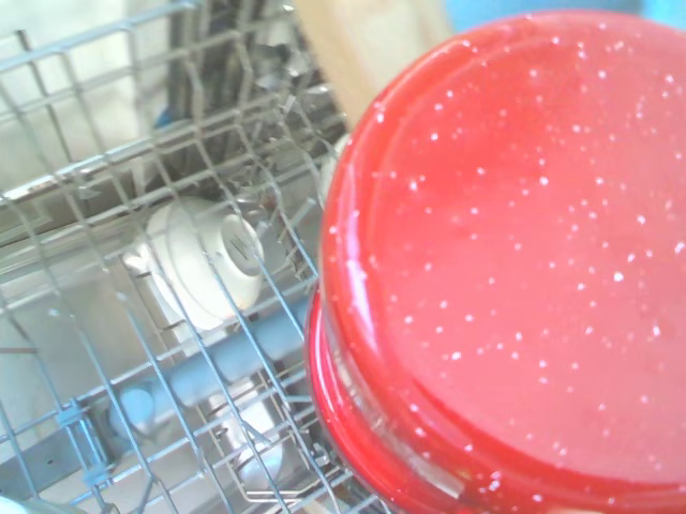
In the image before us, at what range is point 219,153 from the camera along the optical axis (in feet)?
2.252

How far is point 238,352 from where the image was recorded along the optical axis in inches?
17.69

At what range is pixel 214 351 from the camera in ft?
1.484

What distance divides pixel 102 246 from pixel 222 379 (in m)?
0.380

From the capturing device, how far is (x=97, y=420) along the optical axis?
0.429 meters

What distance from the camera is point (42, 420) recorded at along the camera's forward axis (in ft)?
1.366

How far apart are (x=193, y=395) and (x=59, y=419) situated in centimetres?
8.3

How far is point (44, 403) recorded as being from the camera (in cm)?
69.3

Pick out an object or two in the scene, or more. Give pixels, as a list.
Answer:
- mug (504, 268)
- small white cup (209, 262)

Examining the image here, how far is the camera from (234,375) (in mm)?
444

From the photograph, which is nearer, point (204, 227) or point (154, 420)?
point (154, 420)

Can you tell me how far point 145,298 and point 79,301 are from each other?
2.73 inches

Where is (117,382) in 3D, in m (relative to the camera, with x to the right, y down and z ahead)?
(-0.156, 0.081, 0.430)

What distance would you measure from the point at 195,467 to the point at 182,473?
1.6cm

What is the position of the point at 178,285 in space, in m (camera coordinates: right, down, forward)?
(-0.178, 0.025, 0.658)

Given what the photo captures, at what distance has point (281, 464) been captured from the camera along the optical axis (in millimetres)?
786

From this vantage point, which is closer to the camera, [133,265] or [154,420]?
[154,420]
